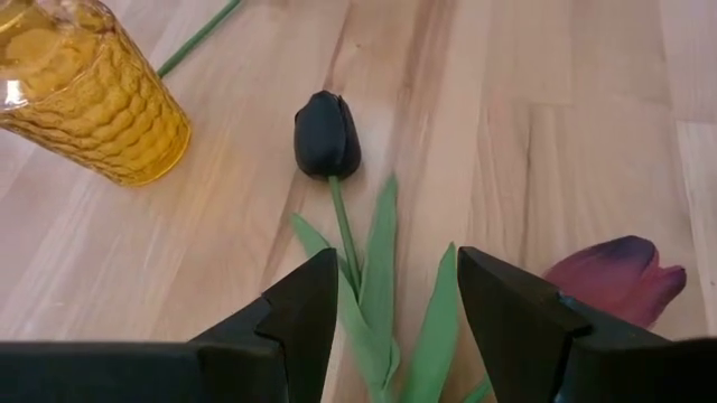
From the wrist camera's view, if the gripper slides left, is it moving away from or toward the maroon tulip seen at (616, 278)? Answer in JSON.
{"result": "away from"}
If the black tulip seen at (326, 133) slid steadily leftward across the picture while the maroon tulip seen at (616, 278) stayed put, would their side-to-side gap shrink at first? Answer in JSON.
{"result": "no"}
